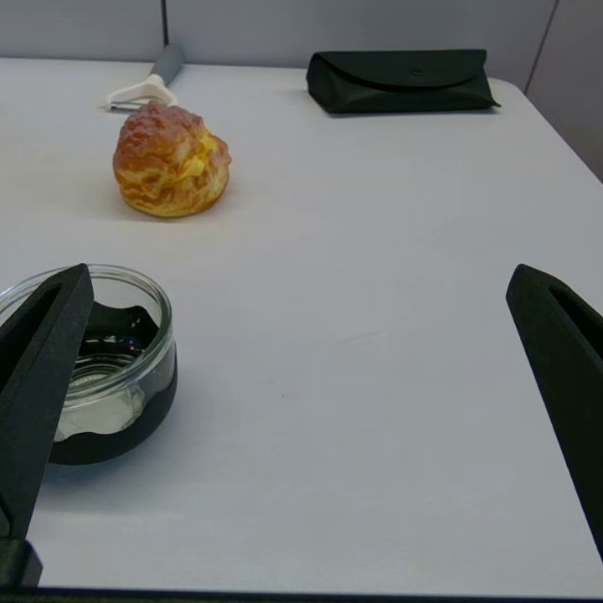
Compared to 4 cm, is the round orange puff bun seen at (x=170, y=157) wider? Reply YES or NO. YES
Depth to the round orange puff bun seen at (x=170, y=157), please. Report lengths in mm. Maybe 365 mm.
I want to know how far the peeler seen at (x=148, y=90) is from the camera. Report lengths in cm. That's 51.3 cm.
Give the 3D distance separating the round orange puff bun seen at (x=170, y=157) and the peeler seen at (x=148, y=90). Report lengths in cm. Roughly 18.6 cm.
